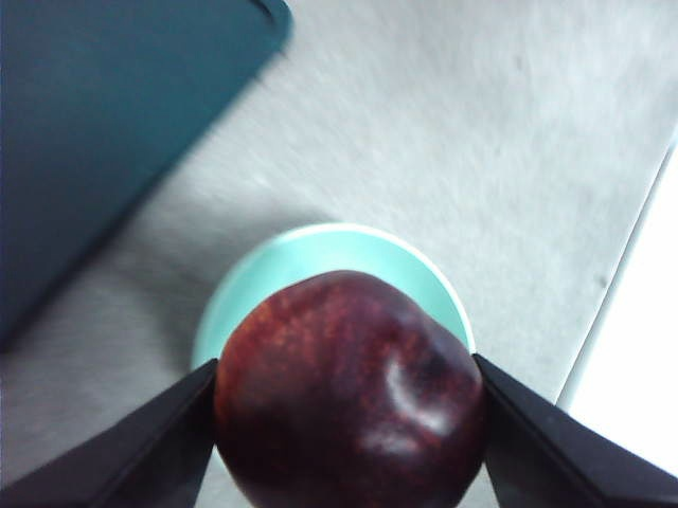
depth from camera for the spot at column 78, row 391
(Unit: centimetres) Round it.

23

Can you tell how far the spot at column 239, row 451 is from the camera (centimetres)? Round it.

10

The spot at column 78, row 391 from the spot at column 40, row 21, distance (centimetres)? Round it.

20

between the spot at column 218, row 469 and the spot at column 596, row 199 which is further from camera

spot at column 596, row 199

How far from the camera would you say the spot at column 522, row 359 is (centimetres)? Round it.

28

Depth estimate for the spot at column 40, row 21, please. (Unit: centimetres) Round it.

27

